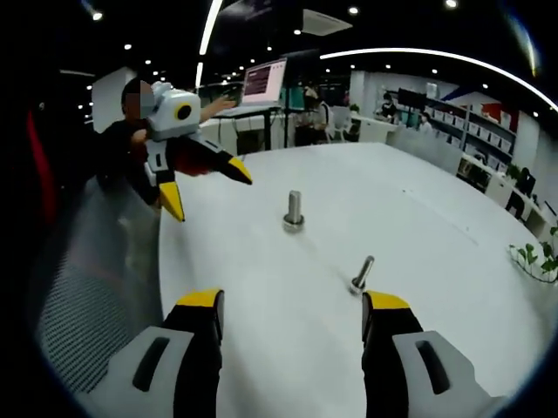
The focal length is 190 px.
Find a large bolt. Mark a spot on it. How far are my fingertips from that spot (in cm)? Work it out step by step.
Where the fingertips would meet: at (291, 298), depth ≈ 12.5 cm
Large bolt: at (293, 221), depth ≈ 29.4 cm
Forward = object depth − fingertip depth = 29.4 − 12.5 = 16.9 cm
Right of the fingertips ≈ 0.8 cm
Down from the fingertips ≈ -4.9 cm
Distance = √(forward² + right² + down²) = √(16.9² + 0.8² + (-4.9)²) = 17.6 cm
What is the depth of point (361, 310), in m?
0.182
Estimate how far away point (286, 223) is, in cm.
29.5
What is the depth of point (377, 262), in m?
0.243
